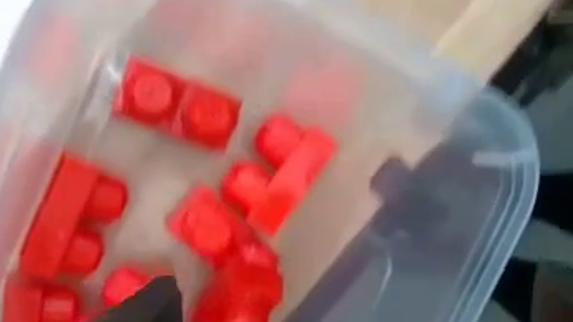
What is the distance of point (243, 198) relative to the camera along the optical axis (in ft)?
0.955

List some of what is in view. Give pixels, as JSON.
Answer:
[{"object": "clear bin", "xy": [465, 160]}]

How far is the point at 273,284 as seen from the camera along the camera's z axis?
0.270m

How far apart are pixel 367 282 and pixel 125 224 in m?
0.143

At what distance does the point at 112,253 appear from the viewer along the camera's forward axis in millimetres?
301

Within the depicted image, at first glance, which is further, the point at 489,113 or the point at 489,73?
the point at 489,73

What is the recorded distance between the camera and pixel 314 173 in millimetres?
298

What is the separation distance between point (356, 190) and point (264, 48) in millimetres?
104

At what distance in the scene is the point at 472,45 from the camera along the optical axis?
1.174ft

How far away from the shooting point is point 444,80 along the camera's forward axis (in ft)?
0.606

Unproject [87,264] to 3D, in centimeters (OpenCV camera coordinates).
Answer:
(-10.6, 5.5, 27.4)

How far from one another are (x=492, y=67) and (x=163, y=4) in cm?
21.1

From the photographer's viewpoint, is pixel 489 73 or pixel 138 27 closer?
pixel 138 27

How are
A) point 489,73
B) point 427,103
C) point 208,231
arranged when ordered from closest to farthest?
1. point 427,103
2. point 208,231
3. point 489,73

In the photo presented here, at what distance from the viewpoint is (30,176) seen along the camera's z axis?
0.284 meters

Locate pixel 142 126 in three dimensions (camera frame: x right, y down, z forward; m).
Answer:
(-0.081, -0.019, 0.299)

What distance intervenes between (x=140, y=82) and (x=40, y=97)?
0.204ft

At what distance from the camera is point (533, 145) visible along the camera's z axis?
0.197 metres
